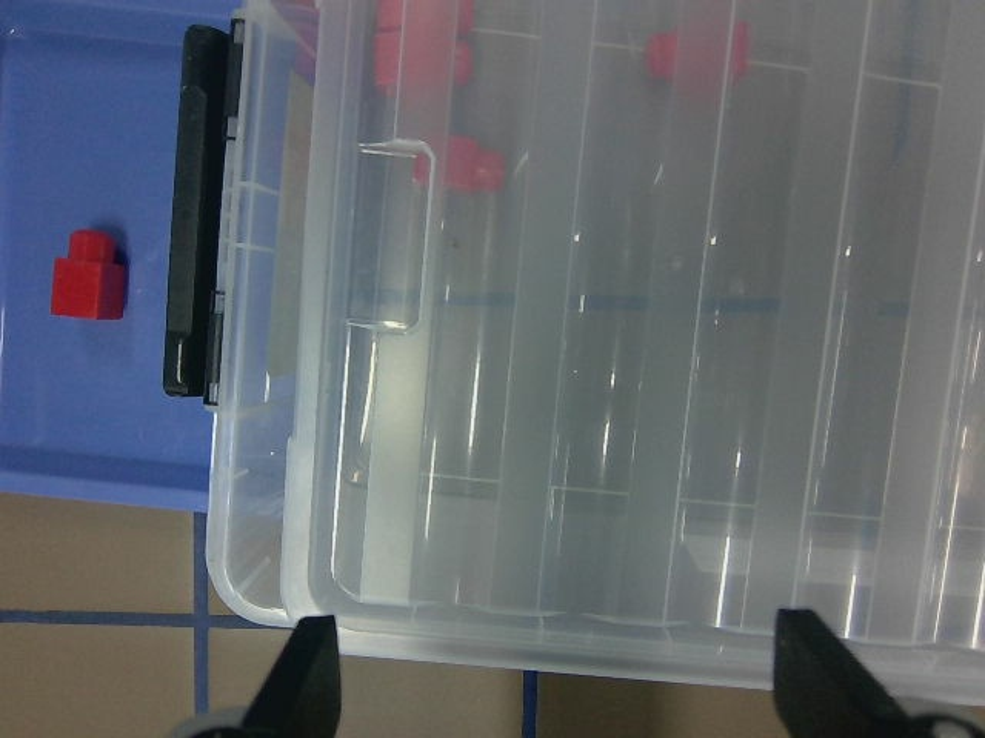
Along where the gripper points, the separation between its tips and the red block at (90, 280) is 0.305m.
Horizontally, the red block at (90, 280) is offset from the gripper to the left.
In the wrist camera image, the vertical offset of the red block at (90, 280) from the gripper's pointing line is 0.082m up.
